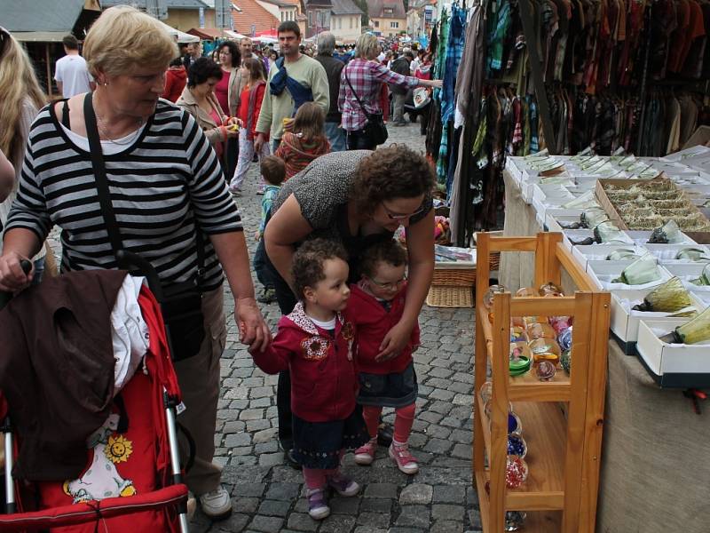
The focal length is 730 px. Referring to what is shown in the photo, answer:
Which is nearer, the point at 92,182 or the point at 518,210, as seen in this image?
the point at 92,182

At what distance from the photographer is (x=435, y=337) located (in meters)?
5.21

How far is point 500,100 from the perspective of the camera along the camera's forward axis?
6680 millimetres

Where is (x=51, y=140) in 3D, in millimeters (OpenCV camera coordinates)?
(-1002, -415, 2424)

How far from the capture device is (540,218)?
3.73 m

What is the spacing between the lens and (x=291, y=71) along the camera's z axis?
7602 mm

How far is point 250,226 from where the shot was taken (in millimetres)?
8094

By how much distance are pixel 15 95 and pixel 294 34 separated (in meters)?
4.65

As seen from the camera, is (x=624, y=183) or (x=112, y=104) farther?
(x=624, y=183)

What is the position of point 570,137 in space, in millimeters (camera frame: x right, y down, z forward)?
(2035, -1221, 6934)

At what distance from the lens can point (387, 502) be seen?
10.8 feet

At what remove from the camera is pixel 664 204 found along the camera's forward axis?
3787 mm

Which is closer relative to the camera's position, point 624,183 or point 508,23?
point 624,183

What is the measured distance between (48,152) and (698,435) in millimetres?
2197

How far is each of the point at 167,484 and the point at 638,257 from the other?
1901 millimetres

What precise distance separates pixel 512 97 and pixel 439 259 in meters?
1.96

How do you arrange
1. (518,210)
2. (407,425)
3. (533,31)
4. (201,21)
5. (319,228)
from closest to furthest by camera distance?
(319,228)
(407,425)
(518,210)
(533,31)
(201,21)

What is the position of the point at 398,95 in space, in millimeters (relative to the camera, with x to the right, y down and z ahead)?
(1075, -4180, 17938)

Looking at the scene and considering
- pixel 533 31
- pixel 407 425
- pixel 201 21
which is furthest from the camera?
pixel 201 21

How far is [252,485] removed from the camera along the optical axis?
344cm

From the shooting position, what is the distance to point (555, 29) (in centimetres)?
641

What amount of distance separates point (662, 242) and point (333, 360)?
1.45m

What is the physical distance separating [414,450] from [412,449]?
2cm
